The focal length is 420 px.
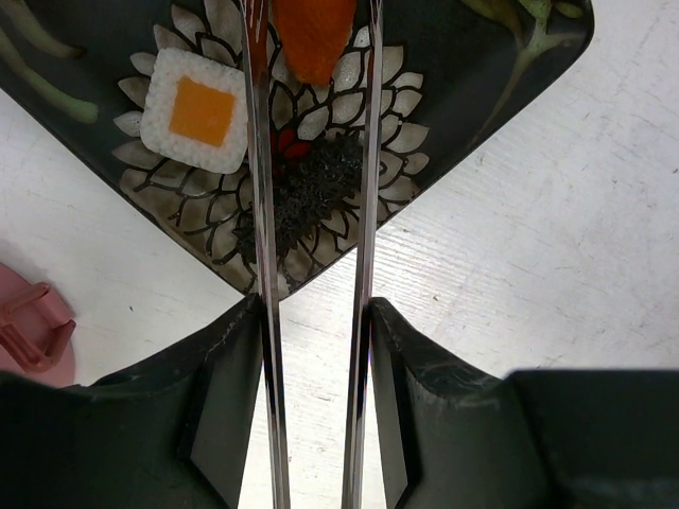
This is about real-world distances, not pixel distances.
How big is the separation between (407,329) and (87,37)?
164 millimetres

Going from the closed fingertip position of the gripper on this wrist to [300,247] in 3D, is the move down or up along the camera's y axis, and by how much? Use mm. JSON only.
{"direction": "up", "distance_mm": 22}

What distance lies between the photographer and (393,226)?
221 mm

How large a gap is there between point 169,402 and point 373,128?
0.500 feet

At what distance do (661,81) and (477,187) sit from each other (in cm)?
10.1

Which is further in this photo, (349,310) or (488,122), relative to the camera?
(349,310)

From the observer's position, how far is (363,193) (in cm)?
19.1

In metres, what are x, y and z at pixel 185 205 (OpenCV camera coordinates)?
(-0.065, -0.024, 0.185)

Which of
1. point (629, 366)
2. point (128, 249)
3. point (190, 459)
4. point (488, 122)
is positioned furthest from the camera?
point (629, 366)

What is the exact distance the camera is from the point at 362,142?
186 millimetres

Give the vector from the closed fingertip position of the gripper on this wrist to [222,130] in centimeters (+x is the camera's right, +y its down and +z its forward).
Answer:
(-3.7, -6.7, 1.3)

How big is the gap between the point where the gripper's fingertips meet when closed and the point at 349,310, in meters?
0.09

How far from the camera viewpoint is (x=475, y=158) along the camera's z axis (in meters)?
0.21

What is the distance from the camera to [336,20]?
16.0 centimetres

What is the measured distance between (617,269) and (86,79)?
0.962ft

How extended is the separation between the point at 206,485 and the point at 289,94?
15.1 centimetres

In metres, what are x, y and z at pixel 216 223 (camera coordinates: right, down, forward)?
(-0.053, -0.016, 0.191)

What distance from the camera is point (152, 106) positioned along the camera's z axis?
0.15 m

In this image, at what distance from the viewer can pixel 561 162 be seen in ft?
0.71

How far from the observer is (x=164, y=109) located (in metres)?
0.16

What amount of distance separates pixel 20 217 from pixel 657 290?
1.182 ft

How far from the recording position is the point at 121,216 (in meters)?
0.20

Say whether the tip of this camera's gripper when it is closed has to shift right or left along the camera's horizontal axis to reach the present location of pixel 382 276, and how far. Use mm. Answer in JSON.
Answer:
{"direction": "right", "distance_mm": 34}

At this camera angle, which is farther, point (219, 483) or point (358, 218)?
point (358, 218)

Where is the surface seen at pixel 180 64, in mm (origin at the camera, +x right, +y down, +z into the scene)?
(-55, -71, 151)

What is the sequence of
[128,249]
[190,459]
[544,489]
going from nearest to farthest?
1. [544,489]
2. [190,459]
3. [128,249]
